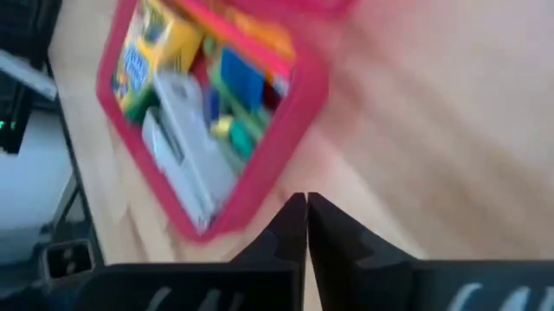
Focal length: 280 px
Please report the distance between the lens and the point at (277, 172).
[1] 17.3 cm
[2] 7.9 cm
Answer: [1] 17.3 cm
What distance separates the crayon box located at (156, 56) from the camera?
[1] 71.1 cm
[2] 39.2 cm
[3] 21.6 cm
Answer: [3] 21.6 cm
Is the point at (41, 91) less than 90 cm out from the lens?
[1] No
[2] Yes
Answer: [2] Yes
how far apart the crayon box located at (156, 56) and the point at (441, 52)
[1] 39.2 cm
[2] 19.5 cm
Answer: [2] 19.5 cm
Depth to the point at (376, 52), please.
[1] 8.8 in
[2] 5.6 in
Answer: [2] 5.6 in
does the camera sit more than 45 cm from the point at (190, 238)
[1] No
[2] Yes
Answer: [1] No
